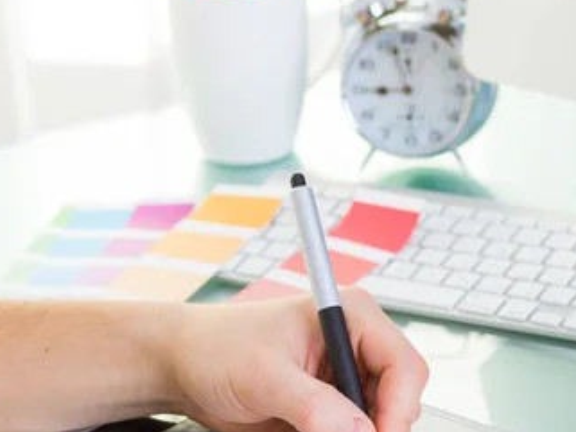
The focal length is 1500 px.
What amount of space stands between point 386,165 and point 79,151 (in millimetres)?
246

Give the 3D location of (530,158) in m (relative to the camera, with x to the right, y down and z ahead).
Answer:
(0.18, -0.04, 1.13)

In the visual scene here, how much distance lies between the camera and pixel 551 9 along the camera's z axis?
37.2 inches

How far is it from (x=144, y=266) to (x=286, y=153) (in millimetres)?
227

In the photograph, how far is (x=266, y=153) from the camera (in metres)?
1.15

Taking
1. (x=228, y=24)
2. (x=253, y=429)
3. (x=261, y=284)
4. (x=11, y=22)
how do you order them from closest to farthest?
(x=253, y=429)
(x=261, y=284)
(x=228, y=24)
(x=11, y=22)

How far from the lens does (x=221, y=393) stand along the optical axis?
2.42ft

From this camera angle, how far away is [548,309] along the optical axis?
34.0 inches

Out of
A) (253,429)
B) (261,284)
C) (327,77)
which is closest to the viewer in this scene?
(253,429)

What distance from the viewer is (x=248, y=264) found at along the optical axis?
96cm

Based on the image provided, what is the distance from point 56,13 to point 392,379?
1.51 m

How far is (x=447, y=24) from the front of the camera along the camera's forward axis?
110 centimetres

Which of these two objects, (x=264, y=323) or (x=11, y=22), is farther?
(x=11, y=22)

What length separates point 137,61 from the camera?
2144 millimetres

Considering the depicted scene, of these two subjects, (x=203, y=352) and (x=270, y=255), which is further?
(x=270, y=255)

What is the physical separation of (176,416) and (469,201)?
31 cm

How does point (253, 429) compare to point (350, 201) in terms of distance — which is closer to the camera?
point (253, 429)

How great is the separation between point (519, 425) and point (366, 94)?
1.34ft

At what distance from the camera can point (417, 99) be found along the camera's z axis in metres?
1.11

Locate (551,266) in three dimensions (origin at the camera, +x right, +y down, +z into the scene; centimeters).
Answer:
(16, 3, 91)

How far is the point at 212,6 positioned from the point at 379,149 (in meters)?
0.16

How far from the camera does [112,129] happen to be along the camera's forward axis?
1.25 m

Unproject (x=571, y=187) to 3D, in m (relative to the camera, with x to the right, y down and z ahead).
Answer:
(0.20, -0.02, 1.06)
